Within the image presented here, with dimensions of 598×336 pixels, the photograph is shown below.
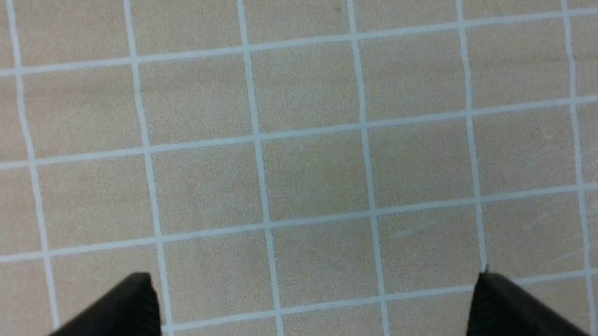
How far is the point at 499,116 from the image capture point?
248 mm

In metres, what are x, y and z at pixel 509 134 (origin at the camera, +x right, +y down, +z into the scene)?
(0.095, -0.015, 0.248)

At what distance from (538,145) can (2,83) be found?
0.769 feet

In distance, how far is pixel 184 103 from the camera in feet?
0.79

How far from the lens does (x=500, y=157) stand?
248 mm

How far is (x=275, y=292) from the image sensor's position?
0.24 meters

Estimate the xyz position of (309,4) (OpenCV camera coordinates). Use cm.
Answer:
(0.5, -7.1, 24.1)

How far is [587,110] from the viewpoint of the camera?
0.820 feet

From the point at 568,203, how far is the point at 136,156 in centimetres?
19.4

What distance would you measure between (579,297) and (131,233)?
0.672 ft

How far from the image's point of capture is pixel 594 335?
25.4 cm

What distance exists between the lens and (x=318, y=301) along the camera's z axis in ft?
0.81

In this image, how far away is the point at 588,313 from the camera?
0.25 metres

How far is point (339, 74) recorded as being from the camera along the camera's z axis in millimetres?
243

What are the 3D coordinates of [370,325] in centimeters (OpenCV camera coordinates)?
(3.2, 7.1, 24.8)

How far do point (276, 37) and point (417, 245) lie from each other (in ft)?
0.37

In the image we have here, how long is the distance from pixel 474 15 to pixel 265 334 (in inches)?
6.68

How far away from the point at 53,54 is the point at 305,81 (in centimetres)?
10.7
